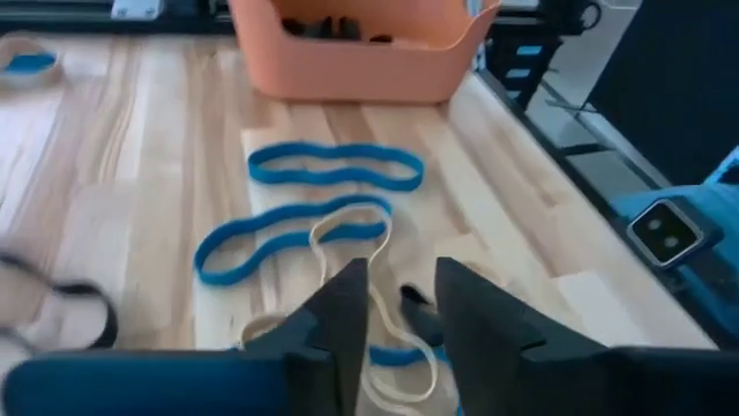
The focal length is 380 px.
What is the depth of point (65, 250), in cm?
25.8
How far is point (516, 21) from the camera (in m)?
0.602
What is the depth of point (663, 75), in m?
1.682
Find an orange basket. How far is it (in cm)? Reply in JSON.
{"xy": [409, 69], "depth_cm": 39.3}
